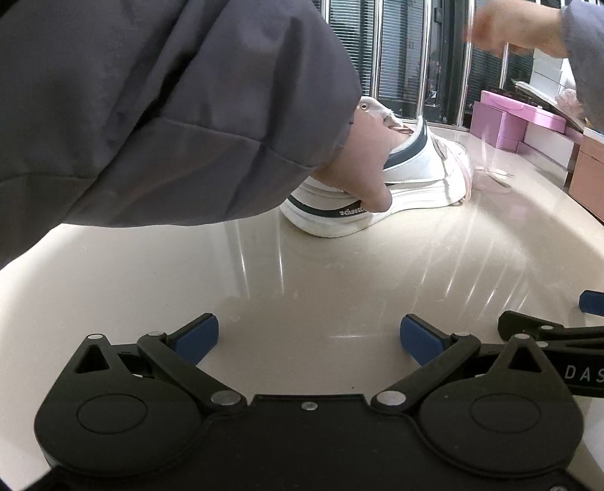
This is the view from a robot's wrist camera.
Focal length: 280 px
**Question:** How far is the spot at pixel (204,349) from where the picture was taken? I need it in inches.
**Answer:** Roughly 4.6 inches.

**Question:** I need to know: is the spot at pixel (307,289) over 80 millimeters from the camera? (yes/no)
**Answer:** yes

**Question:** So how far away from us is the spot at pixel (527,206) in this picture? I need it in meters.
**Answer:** Roughly 0.294 meters from the viewpoint.

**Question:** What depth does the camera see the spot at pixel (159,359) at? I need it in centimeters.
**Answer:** About 6.5 centimeters.

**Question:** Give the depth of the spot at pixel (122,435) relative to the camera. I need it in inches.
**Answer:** About 1.5 inches from the camera.

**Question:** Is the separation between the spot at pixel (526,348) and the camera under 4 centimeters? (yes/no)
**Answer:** no

